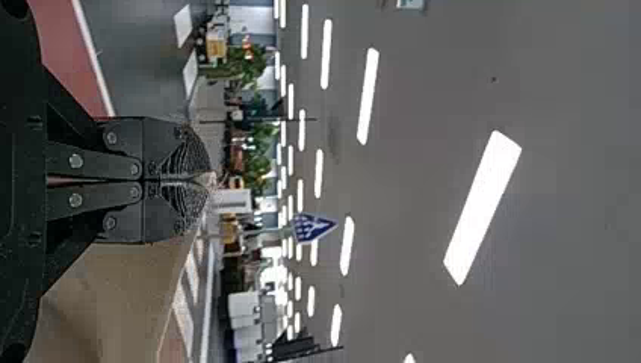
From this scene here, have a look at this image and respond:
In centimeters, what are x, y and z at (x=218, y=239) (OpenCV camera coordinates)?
(-272.4, 158.9, 871.6)

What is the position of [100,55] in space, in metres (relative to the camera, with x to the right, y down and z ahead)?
(-1.843, -1.046, 2.714)

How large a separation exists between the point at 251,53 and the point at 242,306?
679.5 cm

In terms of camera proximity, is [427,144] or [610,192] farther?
[427,144]

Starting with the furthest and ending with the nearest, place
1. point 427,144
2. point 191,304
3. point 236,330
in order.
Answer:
point 236,330, point 191,304, point 427,144

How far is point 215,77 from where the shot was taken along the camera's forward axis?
8260 millimetres

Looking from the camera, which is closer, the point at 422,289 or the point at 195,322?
the point at 422,289

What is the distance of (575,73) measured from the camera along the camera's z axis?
157.8 cm

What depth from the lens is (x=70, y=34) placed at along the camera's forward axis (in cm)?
225.2

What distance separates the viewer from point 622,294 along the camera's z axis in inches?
56.97

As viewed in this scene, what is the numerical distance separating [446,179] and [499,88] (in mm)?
889

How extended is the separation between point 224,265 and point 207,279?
9.662ft

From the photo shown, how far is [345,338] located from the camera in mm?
6523

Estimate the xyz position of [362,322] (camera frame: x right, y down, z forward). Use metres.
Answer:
(0.683, 2.360, 5.395)

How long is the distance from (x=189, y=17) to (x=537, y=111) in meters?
7.53

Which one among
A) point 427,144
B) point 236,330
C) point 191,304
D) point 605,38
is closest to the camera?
point 605,38

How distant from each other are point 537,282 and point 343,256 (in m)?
4.34

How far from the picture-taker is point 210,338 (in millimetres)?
6782

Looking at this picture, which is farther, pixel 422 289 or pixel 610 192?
pixel 422 289

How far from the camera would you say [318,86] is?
287.41 inches

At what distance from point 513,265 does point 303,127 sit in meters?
7.80

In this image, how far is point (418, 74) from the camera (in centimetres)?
307.0

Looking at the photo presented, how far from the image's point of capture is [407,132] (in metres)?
3.36
